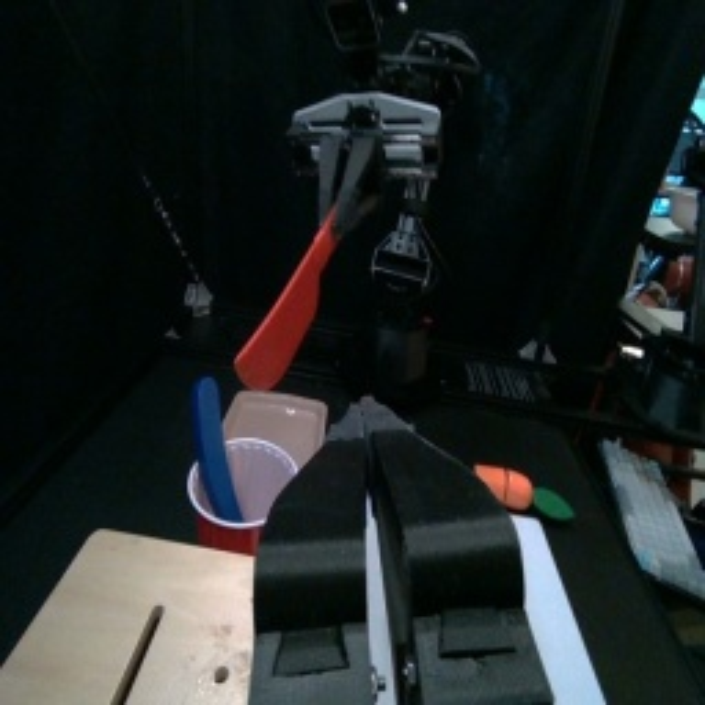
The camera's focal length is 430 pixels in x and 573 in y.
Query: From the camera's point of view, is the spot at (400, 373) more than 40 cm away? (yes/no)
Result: Yes
